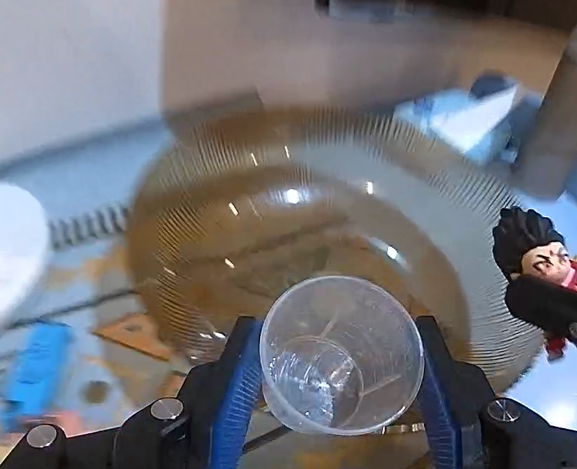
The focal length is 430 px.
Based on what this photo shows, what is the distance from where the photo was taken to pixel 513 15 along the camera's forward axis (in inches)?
15.14

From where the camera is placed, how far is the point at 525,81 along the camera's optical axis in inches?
26.72

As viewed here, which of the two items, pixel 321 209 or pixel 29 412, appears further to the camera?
pixel 321 209

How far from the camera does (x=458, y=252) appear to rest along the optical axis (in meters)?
0.309

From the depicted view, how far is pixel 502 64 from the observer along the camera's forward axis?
61.0cm

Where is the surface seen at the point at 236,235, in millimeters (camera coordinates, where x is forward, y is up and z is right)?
(299, -1, -36)

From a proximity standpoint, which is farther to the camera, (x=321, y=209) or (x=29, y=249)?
(x=321, y=209)

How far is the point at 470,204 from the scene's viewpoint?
31.5cm

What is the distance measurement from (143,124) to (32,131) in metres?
0.107

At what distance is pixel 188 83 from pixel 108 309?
0.227 meters

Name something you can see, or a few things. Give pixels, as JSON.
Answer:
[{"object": "clear plastic cup", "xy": [340, 355]}]

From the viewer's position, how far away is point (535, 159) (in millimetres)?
424

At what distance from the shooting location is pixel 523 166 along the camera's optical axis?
0.444 meters

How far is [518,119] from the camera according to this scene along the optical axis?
0.449 m

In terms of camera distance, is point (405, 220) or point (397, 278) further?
point (405, 220)

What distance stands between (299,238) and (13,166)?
10.54 inches

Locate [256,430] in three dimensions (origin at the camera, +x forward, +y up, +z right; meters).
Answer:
(0.219, -0.107, -0.019)

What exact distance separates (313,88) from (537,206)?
28.5 cm
